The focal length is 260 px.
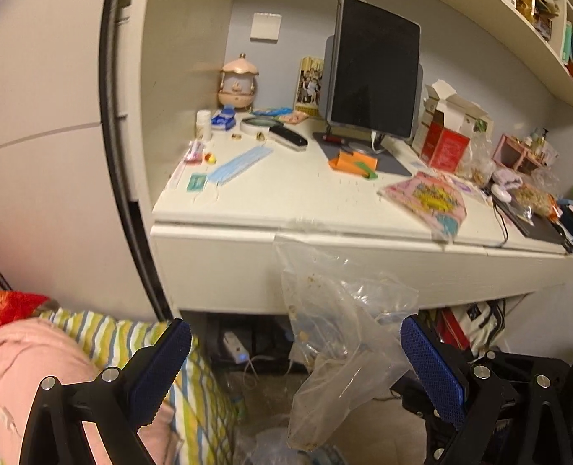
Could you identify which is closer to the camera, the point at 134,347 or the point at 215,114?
the point at 134,347

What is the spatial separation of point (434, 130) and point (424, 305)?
1.533ft

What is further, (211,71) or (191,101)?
(211,71)

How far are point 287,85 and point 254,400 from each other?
108.8cm

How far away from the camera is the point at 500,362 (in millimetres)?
110

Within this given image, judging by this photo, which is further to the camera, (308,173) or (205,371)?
(205,371)

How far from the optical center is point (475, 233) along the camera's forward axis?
39.9 centimetres

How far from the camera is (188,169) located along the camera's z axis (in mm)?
399

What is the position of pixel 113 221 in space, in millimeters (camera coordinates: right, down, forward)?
(-289, -22, 361)

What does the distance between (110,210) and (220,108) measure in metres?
0.504

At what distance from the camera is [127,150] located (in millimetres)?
319

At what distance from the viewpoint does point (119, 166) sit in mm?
320

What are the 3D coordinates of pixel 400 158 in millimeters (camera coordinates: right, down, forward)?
(299, -198, 617)

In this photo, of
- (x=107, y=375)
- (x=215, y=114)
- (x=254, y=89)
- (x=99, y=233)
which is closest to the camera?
(x=107, y=375)

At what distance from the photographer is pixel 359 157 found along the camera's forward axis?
522 mm

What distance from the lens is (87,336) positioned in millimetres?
450

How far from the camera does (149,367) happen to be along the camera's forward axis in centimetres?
7.1

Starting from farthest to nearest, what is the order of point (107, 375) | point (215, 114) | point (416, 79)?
point (215, 114) > point (416, 79) > point (107, 375)

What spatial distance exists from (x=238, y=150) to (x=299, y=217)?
0.231m

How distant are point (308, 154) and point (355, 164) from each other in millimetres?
100

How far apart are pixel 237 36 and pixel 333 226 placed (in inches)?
26.99

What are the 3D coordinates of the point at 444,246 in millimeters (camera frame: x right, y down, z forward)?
(262, 20, 373)

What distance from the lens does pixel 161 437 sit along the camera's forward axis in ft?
0.924
